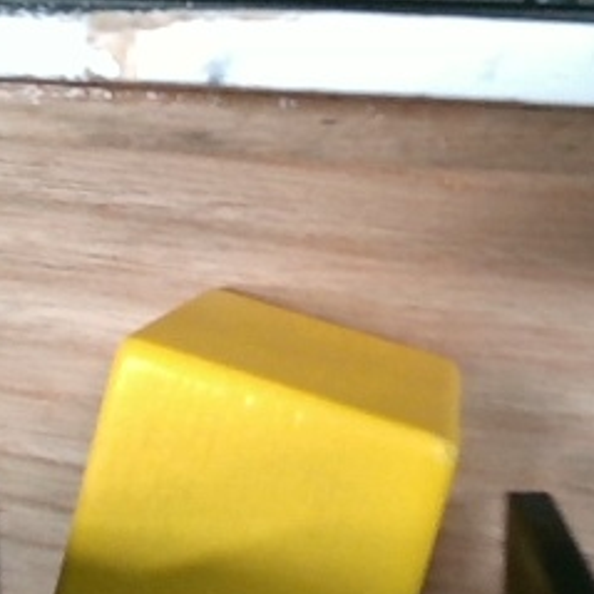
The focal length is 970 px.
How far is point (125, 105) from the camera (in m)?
0.130
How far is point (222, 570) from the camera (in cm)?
13.5
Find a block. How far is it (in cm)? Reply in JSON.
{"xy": [272, 463], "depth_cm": 13.2}
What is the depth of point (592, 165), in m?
0.120
